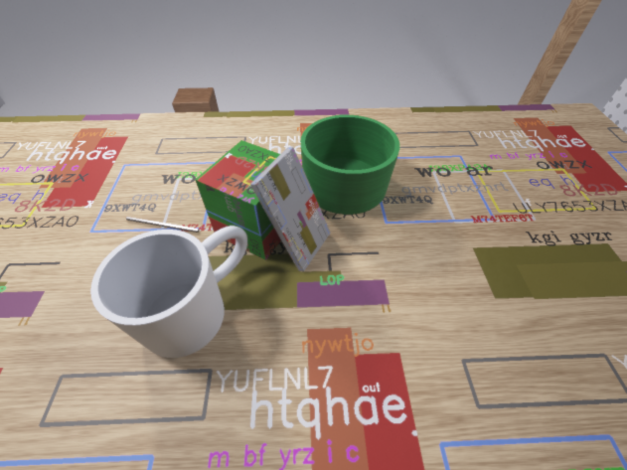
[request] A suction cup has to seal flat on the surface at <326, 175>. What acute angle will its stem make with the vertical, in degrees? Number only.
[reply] 88
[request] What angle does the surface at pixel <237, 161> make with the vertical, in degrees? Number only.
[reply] 90
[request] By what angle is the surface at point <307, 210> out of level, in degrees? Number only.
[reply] 66
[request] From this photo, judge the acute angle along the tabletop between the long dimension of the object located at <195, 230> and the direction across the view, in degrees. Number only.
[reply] 12
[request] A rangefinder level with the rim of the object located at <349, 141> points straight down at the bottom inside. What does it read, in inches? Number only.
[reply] 2
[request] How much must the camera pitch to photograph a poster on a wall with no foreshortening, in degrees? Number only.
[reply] 50
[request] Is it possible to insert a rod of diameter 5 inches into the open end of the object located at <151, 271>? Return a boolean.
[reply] false
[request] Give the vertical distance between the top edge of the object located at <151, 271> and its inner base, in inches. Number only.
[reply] 3
